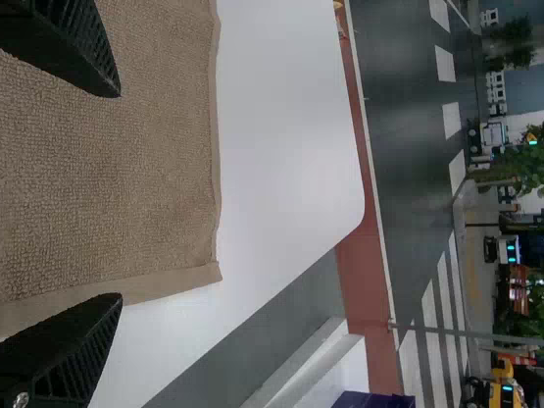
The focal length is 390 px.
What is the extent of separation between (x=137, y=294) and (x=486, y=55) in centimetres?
1373.4

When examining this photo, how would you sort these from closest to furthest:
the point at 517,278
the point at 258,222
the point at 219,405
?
the point at 258,222, the point at 219,405, the point at 517,278

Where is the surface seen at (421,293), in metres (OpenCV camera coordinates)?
(1.603, 0.962, 4.132)

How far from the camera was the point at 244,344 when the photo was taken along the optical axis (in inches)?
63.60

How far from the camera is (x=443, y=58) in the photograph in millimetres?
6381

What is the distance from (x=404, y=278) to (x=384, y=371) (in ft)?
3.103

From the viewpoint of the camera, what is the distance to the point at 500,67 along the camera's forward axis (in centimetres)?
1142.4

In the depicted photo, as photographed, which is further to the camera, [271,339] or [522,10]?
[522,10]

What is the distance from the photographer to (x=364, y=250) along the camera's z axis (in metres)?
2.814

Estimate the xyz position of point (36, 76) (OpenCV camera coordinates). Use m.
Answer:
(-0.118, -0.064, 0.191)

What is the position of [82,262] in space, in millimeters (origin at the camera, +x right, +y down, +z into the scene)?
(-101, 31, 208)

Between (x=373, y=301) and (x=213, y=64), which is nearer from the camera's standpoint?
(x=213, y=64)

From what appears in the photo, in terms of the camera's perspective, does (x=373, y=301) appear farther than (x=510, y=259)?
No

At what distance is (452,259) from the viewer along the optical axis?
5.751m

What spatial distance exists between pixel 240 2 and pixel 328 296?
2.109 metres

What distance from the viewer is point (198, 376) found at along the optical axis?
4.559ft

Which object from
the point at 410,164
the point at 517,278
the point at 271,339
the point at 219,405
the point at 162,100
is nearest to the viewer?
the point at 162,100

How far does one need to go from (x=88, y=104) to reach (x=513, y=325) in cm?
1103.9

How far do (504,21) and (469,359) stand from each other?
9.644m

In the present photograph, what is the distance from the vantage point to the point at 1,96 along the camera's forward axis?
0.585 feet

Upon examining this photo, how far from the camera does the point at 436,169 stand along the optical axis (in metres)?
5.261

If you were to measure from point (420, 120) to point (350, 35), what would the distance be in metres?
2.129

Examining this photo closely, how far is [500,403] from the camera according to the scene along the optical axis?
5.750 meters
